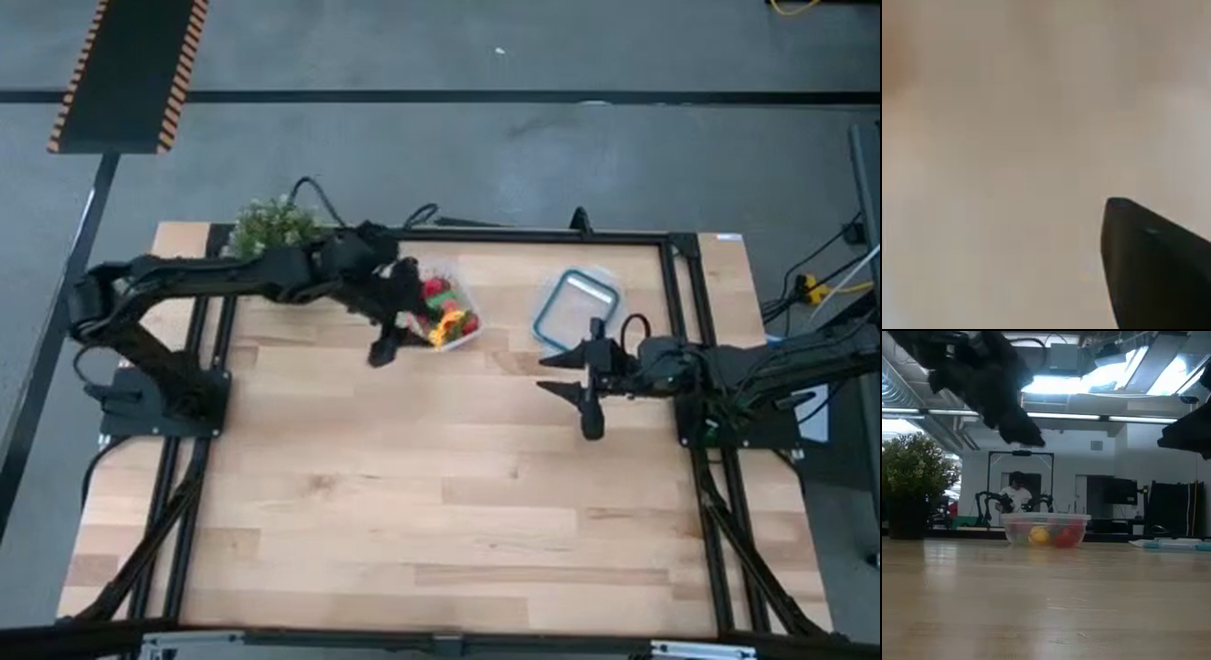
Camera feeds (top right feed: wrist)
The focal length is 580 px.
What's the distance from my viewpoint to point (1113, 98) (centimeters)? 35.0 centimeters
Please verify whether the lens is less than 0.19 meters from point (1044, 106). no
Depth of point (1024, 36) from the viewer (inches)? 14.1 inches
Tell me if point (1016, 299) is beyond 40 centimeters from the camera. no
